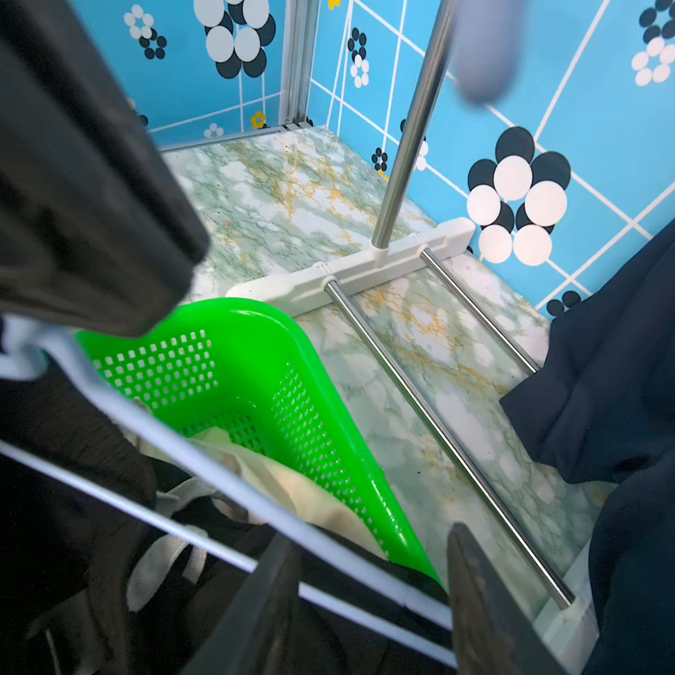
the basket @ column 269, row 374 distance from fingertips - 24.9 centimeters
